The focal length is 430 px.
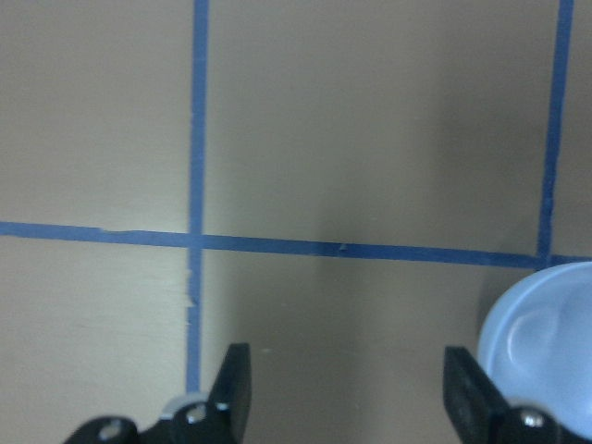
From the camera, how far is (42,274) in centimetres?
30.2

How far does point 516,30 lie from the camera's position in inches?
11.50

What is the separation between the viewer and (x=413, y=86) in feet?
0.97

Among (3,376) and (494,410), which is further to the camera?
(3,376)

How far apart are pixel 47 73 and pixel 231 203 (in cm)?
15.3

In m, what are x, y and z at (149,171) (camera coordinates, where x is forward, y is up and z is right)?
(0.298, 0.036, -0.103)

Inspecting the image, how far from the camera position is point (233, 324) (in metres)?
0.31

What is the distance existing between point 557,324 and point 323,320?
6.17 inches

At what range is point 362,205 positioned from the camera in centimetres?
30.1

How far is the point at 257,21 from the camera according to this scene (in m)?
0.29

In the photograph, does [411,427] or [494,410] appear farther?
[411,427]

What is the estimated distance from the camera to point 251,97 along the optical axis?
0.29 meters

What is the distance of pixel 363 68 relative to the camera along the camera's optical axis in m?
0.29

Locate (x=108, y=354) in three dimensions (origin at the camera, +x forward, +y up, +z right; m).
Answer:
(0.308, -0.094, -0.136)

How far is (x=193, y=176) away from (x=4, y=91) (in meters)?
0.14

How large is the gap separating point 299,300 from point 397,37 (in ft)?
0.64

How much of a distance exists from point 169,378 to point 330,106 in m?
0.23

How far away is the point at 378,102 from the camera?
0.29 m

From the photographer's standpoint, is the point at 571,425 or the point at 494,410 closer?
the point at 494,410

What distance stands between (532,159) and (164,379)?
1.000 feet

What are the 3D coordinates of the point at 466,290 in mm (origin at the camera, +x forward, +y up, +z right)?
(306, -48, 120)
